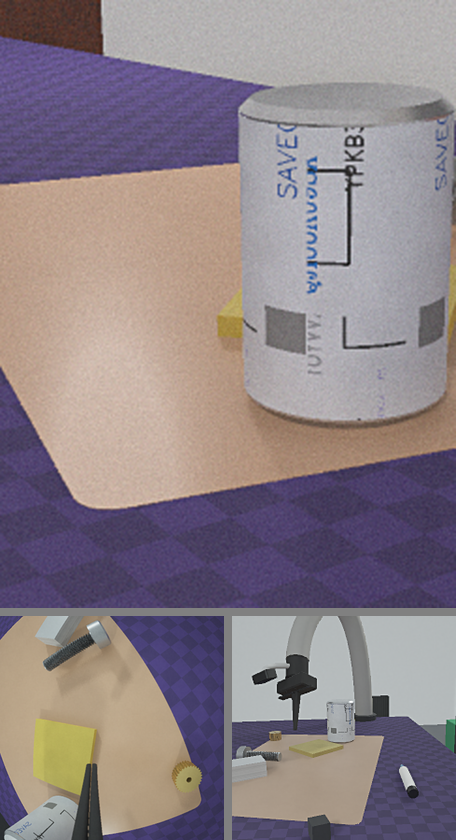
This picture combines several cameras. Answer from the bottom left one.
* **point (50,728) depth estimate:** 0.179 meters
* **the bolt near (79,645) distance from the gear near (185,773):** 0.197 meters
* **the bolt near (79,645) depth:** 0.151 meters
